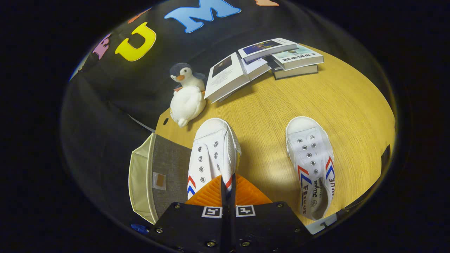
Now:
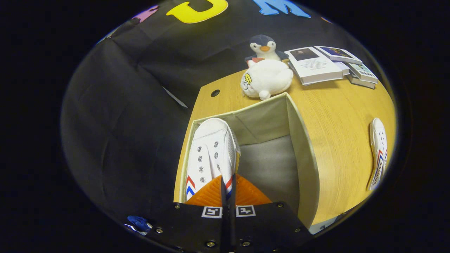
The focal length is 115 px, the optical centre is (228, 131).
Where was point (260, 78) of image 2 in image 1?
[175, 109]
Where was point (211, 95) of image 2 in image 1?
[164, 123]
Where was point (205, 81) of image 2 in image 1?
[160, 110]
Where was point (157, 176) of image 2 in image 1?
hidden
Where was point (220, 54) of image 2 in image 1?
[164, 85]
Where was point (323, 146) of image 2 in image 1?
hidden
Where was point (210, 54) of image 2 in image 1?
[157, 87]
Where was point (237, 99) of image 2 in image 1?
[176, 125]
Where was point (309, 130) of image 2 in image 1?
hidden
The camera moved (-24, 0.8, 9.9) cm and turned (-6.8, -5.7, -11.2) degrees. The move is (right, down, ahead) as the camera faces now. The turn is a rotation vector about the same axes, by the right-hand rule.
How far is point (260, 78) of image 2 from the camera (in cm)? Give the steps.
Match in image 1: (175, 109)
Lens distortion: too large to triangulate
Estimated depth ≈ 31.9 cm
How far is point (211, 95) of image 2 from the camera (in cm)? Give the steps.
Match in image 1: (164, 123)
Lens distortion: too large to triangulate
Estimated depth ≈ 60.9 cm
